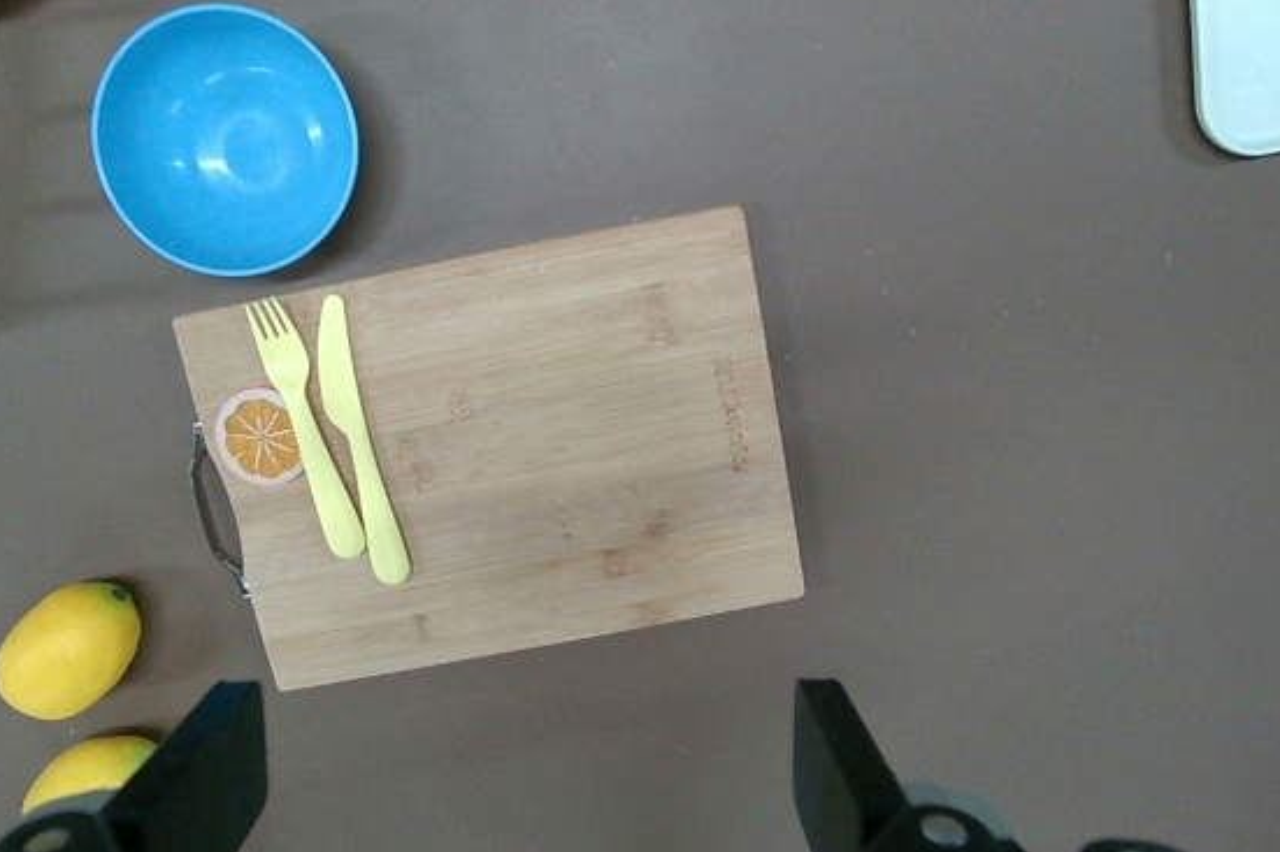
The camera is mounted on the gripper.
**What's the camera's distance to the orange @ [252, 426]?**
51.7 cm

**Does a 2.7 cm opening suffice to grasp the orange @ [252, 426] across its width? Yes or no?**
no

